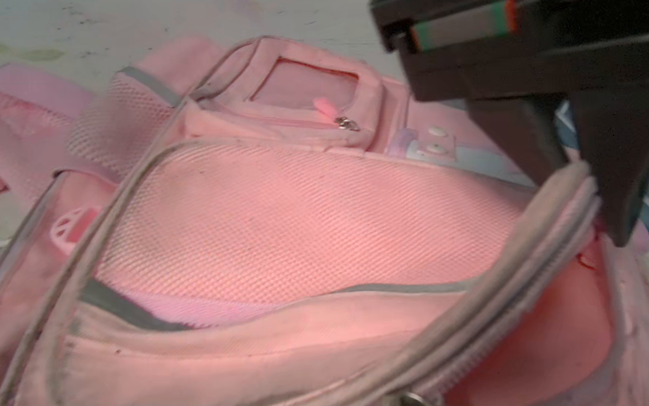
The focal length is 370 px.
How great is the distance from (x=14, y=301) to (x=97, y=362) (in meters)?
0.078

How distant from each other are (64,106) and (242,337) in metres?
0.194

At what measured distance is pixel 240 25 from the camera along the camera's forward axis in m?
0.468

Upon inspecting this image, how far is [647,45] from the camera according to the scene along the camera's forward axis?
0.068 meters

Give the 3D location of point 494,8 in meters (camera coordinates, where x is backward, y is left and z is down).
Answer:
(-0.091, -0.041, -0.043)

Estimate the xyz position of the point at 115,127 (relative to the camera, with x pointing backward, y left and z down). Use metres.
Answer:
(-0.229, 0.106, -0.034)

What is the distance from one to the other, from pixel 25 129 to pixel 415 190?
0.707 feet

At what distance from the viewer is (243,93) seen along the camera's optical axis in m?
0.252

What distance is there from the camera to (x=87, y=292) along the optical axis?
15.0cm

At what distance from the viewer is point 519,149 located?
10.5 centimetres

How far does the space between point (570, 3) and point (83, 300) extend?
0.171 m

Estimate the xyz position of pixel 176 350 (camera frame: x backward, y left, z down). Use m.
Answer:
(-0.127, 0.047, 0.046)

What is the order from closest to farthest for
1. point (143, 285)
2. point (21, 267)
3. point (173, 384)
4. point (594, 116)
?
1. point (594, 116)
2. point (173, 384)
3. point (143, 285)
4. point (21, 267)

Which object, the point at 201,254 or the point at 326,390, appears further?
the point at 201,254

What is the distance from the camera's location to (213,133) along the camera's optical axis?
21.4 centimetres

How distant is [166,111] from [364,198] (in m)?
0.138

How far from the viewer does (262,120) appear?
22.8 cm

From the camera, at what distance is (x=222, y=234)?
161 mm

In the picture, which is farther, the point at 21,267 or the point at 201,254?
the point at 21,267

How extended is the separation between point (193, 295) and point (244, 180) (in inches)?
2.19

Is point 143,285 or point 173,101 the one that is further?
point 173,101

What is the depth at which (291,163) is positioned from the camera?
18.7cm

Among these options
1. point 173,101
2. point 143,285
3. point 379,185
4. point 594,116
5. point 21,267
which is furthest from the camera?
point 173,101
